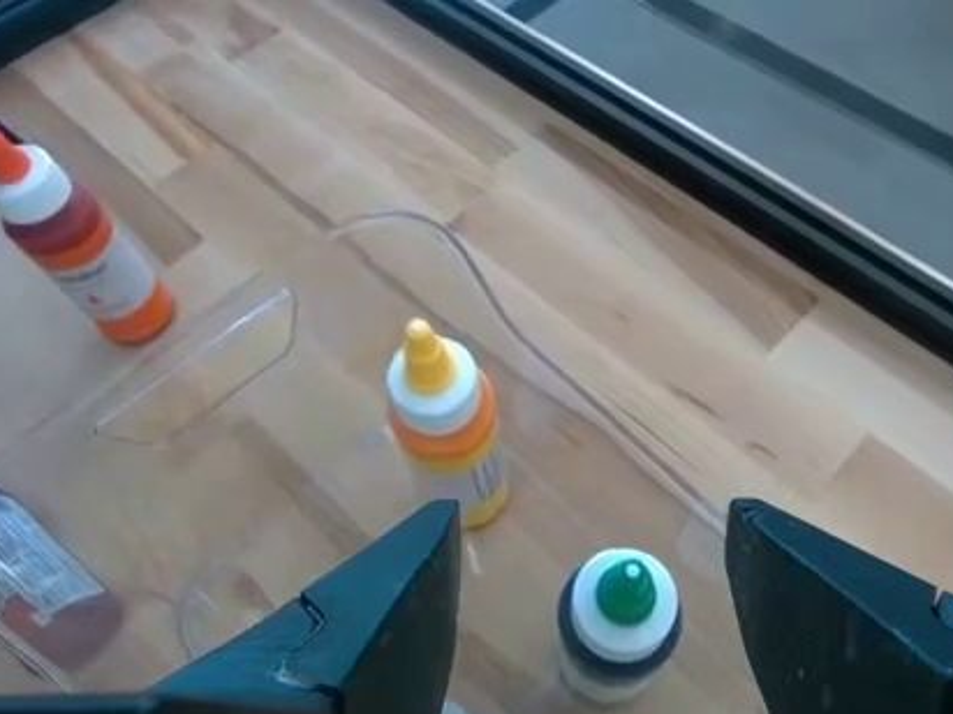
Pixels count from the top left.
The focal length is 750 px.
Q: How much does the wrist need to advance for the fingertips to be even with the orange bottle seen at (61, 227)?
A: approx. 19.4 cm
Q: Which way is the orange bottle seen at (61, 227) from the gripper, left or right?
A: left
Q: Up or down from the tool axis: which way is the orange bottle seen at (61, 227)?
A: up
